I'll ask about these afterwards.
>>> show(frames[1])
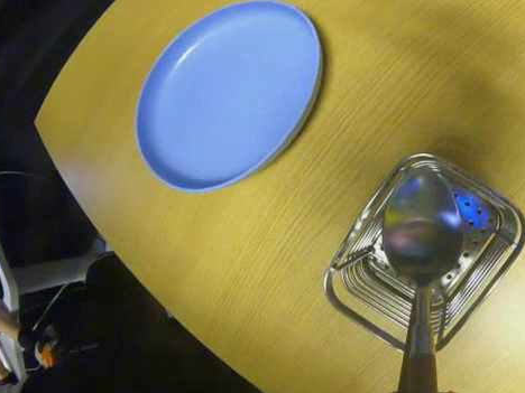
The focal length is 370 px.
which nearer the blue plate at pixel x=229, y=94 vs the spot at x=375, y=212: the spot at x=375, y=212
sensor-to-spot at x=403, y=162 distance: 0.252 m
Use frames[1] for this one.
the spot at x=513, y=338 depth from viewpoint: 0.203 m
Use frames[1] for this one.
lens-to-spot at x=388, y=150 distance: 0.266 m
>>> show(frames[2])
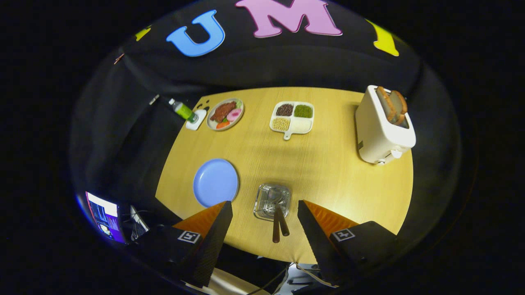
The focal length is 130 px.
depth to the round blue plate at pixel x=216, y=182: 0.450 m
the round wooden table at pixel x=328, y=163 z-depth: 0.373 m
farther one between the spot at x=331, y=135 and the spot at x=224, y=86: the spot at x=224, y=86
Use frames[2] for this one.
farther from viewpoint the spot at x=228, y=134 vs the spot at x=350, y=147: the spot at x=228, y=134
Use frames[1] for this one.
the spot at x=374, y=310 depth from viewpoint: 0.257 m
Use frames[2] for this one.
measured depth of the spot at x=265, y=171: 0.426 m
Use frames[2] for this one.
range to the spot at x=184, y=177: 0.508 m
